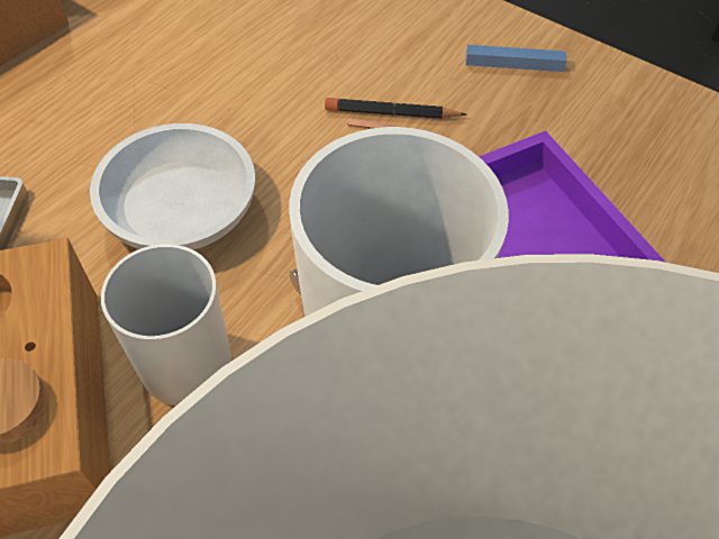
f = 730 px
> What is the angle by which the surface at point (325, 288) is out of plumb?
1°
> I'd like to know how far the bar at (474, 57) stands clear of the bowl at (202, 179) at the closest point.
6.6 inches
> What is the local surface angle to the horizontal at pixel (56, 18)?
90°
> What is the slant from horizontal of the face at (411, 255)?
86°
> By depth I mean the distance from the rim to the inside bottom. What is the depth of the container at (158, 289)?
2.5 inches
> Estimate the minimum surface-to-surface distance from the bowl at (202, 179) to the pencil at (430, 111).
2.7 inches
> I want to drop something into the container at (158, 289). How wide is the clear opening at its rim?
1.7 inches
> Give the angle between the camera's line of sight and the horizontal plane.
55°
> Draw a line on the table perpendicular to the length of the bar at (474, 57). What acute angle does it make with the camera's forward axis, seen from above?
4°
